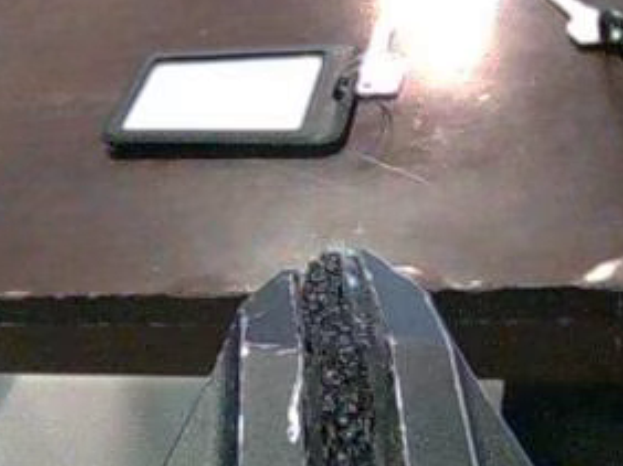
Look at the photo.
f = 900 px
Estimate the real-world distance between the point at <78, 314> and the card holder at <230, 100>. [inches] 4.5 inches
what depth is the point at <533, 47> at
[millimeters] 366 millimeters
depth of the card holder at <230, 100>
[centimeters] 37.9 centimeters
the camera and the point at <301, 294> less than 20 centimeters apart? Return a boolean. true
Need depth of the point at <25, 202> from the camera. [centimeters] 36.2 centimeters
